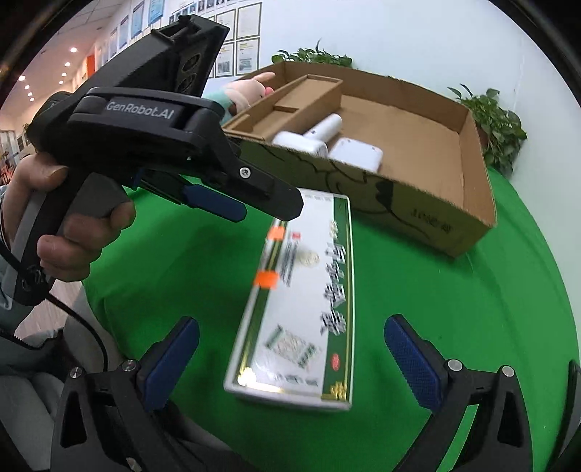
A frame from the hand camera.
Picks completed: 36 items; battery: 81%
> Find the depth of the surface at column 315, row 84.
32.8 cm
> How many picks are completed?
36 items
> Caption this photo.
A hand-held gripper reaches over a white box on a green table.
> How much distance lies between the plush pig at column 243, row 91 and the cardboard box at column 429, row 211, point to point?
31.1 cm
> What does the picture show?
It shows a black hand-held gripper above a green table with a white patterned box and an open cardboard box holding white items.
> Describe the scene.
A hand holds a black gripper over a round table with a green top, where a tall white box with colored markings stands in front of the gripper. Behind it is an open cardboard box with white items and a pink and pale green soft toy at one side. Green leaves show behind the box, and framed papers hang on the wall.
